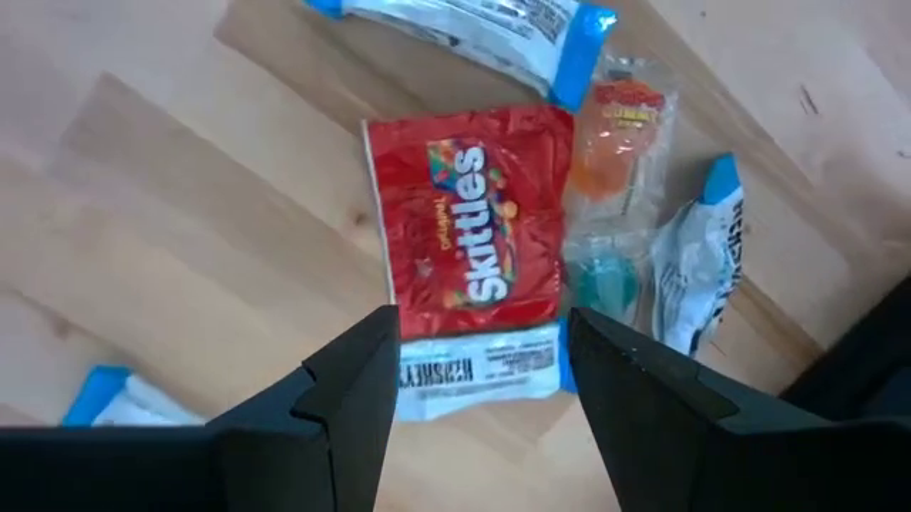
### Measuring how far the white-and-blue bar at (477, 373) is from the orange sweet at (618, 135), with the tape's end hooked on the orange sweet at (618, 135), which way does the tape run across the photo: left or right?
left

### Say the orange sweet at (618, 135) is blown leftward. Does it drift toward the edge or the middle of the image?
the middle

